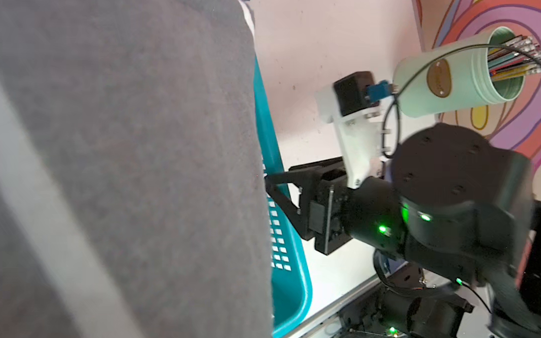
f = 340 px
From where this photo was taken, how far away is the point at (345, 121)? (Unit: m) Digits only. 0.309
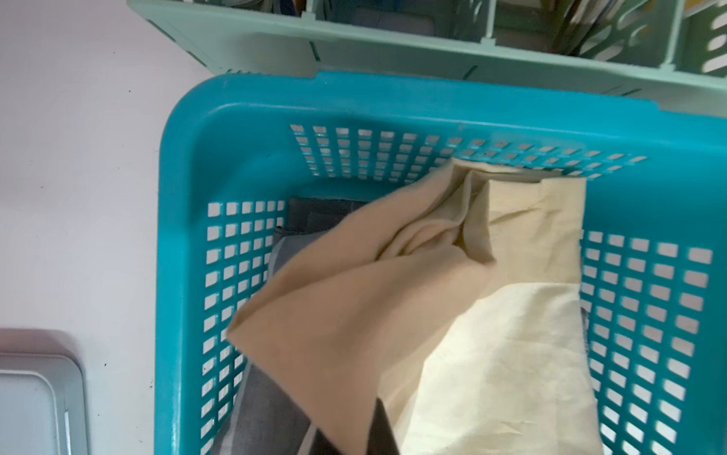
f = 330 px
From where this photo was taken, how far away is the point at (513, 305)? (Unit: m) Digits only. 0.171
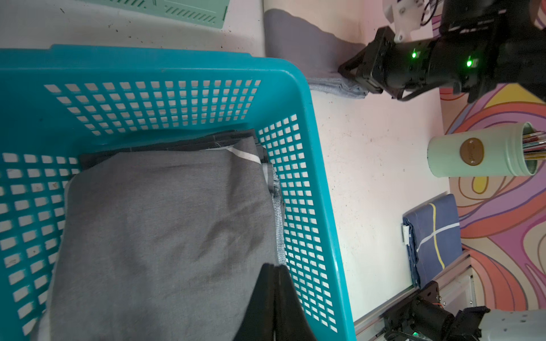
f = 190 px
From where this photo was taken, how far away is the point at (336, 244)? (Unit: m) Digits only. 0.214
